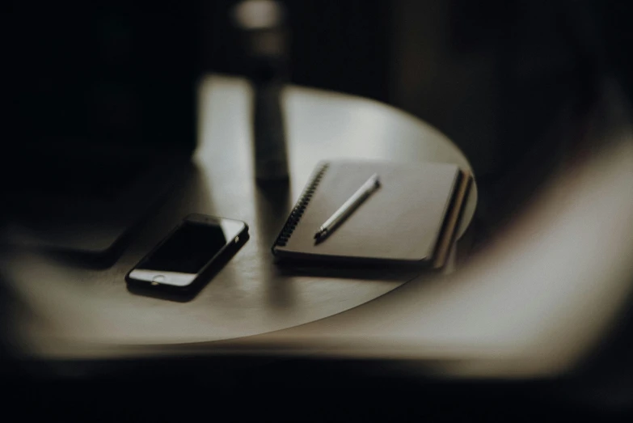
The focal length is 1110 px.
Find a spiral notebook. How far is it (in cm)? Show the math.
Position in the image: (381, 217)
Endpoints: (284, 226), (465, 202)
Apparent span = √((465 − 284)² + (226 − 202)²) = 183 px
Actual span ≈ 15.6 cm
Distance from the camera = focal length × actual span / apparent span = 1110 × 15.6 / 183 = 94.6 cm
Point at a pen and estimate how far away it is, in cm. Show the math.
Position in the image: (348, 207)
Endpoints: (315, 238), (377, 177)
Apparent span = √((377 − 315)² + (238 − 177)²) = 87 px
Actual span ≈ 7.5 cm
Distance from the camera = focal length × actual span / apparent span = 1110 × 7.5 / 87 = 95.7 cm
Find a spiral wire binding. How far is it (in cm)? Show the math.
Position in the image: (300, 208)
Endpoints: (273, 251), (326, 163)
Apparent span = √((326 − 273)² + (251 − 163)²) = 103 px
Actual span ≈ 8.9 cm
Distance from the camera = focal length × actual span / apparent span = 1110 × 8.9 / 103 = 95.9 cm
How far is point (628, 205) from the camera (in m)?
1.17
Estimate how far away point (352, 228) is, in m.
0.93
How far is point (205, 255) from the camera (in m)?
0.91
